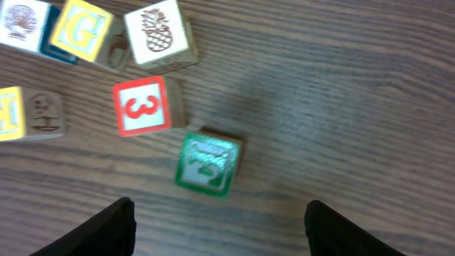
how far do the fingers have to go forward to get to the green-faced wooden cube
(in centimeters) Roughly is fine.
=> 3 cm
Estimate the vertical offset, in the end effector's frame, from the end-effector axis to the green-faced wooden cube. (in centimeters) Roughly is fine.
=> Up by 1 cm
